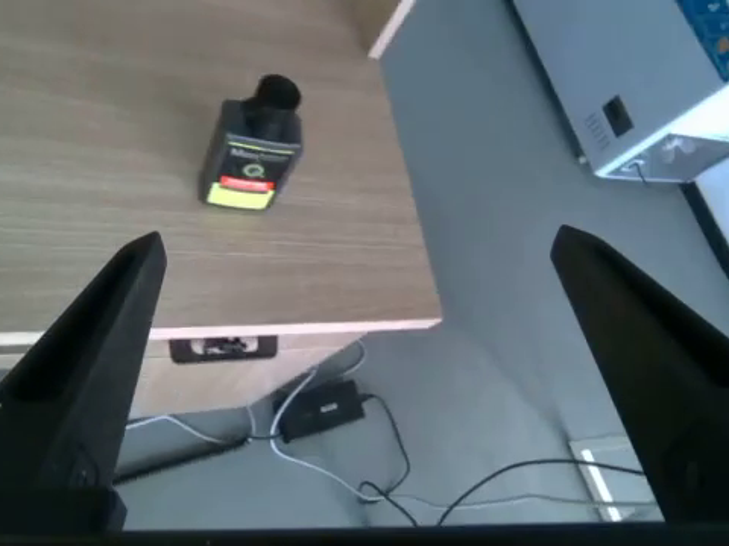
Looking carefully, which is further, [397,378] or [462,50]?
[462,50]

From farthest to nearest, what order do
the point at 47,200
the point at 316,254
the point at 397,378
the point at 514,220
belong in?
the point at 514,220, the point at 397,378, the point at 316,254, the point at 47,200

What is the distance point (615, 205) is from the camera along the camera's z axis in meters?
2.019

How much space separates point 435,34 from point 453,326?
1221mm

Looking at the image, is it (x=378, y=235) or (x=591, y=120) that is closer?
(x=378, y=235)

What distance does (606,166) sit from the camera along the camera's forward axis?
1.882 metres

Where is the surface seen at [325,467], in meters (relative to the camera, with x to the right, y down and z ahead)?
(-0.088, 0.439, 1.112)

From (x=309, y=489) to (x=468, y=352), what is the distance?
0.594 meters

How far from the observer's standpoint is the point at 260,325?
16.04 inches

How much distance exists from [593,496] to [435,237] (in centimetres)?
84.0

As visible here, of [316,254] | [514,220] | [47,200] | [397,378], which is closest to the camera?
[47,200]

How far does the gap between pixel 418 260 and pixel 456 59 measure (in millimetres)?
1698

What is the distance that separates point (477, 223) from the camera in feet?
5.397

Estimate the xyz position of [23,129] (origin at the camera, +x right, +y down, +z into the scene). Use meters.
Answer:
(-0.279, -0.118, 0.379)

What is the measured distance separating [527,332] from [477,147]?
68.2 centimetres

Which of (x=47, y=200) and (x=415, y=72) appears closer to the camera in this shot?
(x=47, y=200)

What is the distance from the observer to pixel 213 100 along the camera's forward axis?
0.481 m

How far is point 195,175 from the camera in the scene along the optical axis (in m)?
0.434

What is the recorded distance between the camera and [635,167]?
6.362 feet

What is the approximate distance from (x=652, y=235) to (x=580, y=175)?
14.61 inches

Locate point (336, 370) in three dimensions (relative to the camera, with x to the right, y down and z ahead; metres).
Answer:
(-0.071, 0.241, 1.224)

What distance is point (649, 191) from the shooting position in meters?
2.155

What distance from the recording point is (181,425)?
1.000 metres
